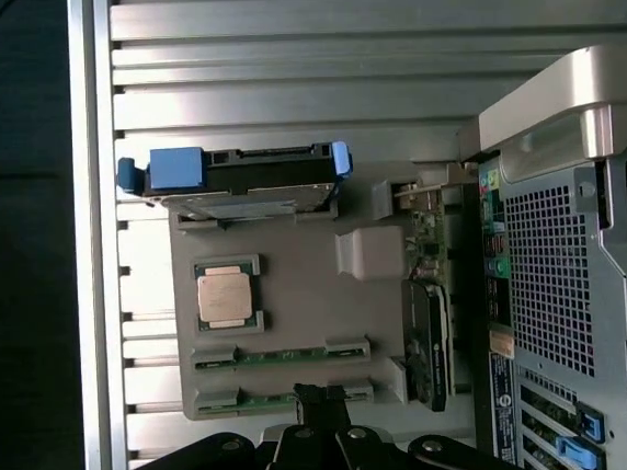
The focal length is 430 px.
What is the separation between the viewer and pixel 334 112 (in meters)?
0.387

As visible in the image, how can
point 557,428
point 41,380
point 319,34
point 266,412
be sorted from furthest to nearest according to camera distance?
point 41,380
point 319,34
point 266,412
point 557,428

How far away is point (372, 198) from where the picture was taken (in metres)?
0.373

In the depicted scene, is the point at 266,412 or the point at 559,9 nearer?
the point at 266,412

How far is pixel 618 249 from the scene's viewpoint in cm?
23.2

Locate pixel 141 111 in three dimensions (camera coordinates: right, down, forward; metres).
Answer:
(-0.151, -0.109, 0.374)

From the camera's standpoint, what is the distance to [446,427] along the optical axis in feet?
1.233

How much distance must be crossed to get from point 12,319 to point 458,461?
137.6cm

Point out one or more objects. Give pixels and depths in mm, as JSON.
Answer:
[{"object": "computer case", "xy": [551, 267], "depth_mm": 278}, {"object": "desk", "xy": [278, 69], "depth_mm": 384}, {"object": "tray", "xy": [300, 247], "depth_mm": 368}, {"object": "hard drive", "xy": [240, 180], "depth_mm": 220}, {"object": "processor chip", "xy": [223, 298], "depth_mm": 349}, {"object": "expansion card", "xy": [432, 334], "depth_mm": 300}]

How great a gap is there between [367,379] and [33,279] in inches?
44.93

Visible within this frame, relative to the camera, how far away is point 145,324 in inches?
14.48

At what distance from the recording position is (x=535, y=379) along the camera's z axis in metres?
0.317

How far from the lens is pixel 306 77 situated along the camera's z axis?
386 mm

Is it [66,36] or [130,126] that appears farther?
[66,36]

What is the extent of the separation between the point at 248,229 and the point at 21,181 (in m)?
1.119

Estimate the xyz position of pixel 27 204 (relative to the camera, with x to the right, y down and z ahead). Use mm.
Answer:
(-796, -86, 1169)

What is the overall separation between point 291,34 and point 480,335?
1.022ft

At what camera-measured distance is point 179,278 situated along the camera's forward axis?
14.30 inches
